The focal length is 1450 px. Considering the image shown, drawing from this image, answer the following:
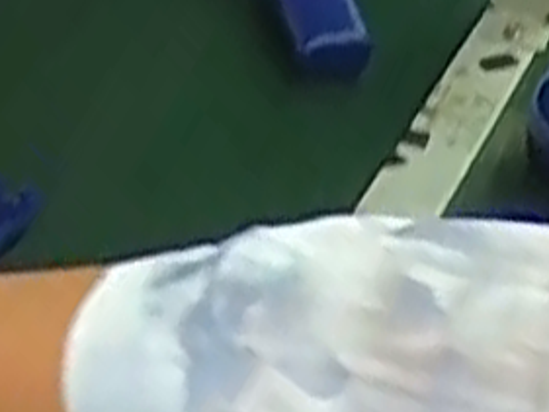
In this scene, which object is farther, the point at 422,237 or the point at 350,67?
the point at 350,67

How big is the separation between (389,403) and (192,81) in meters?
0.528

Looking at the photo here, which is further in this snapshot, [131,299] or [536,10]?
[536,10]

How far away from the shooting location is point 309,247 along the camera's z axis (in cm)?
33.4

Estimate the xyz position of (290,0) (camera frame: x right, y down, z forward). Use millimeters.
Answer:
(8, -110, 778)

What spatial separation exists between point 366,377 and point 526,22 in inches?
17.49

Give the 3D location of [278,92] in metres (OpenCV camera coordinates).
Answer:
(0.002, -0.061, 0.784)

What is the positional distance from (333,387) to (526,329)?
0.046 meters

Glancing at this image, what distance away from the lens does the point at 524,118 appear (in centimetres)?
67.3

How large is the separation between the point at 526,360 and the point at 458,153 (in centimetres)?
38.8

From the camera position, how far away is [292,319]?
1.076ft

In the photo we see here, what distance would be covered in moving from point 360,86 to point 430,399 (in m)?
0.437

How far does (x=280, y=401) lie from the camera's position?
0.321 meters

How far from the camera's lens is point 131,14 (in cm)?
85.2

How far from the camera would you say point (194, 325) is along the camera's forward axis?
13.34 inches

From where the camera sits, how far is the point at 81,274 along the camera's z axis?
374 millimetres

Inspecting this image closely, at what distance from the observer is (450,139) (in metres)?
0.705

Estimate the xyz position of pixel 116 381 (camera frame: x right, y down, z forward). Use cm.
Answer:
(-3.7, 4.1, 34.7)

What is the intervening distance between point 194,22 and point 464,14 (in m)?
0.158

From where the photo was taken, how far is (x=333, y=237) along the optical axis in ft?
1.097
